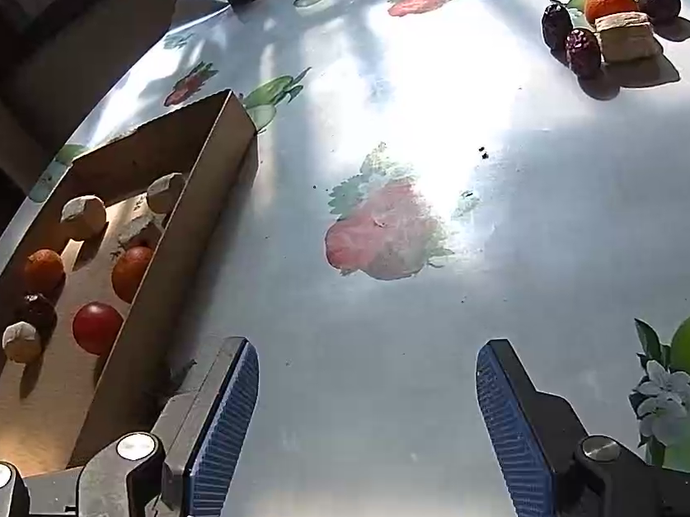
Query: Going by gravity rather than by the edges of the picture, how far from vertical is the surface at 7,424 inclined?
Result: 89°
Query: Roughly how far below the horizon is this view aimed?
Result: 43°
